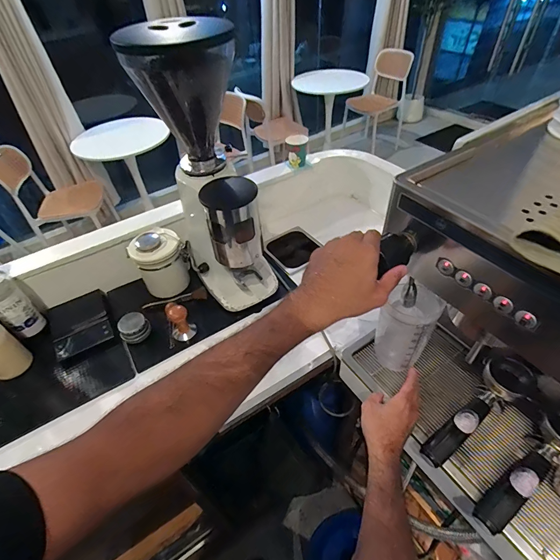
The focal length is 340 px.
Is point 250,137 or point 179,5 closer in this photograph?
point 179,5

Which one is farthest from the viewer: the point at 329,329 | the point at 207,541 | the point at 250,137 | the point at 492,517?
the point at 250,137

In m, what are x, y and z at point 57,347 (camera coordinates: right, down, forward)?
(-0.503, 0.152, 0.760)

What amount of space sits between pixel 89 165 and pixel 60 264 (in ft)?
4.62

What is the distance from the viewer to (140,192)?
2204 millimetres

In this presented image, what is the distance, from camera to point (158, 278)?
35.07 inches

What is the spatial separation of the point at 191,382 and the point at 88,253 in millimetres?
635

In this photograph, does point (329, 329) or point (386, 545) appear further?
point (329, 329)

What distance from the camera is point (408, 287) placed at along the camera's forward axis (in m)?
0.51

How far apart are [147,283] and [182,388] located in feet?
2.13

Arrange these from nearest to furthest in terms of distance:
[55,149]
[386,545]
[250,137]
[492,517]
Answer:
[386,545] → [492,517] → [55,149] → [250,137]

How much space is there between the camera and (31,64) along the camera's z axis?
187.7cm

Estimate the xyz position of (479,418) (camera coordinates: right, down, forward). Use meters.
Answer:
(0.295, 0.206, 0.499)

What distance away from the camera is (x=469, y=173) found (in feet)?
1.93

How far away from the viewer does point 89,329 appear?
782 mm

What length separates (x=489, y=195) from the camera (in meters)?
0.59

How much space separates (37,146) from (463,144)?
7.659ft

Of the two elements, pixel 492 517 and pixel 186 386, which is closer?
pixel 186 386

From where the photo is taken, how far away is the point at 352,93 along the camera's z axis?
8.427 ft

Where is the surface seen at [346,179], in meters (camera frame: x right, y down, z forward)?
(0.218, -0.327, 1.103)

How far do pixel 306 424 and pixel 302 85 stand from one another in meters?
2.26

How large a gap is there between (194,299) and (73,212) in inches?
52.54

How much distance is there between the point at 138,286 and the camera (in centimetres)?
91.3
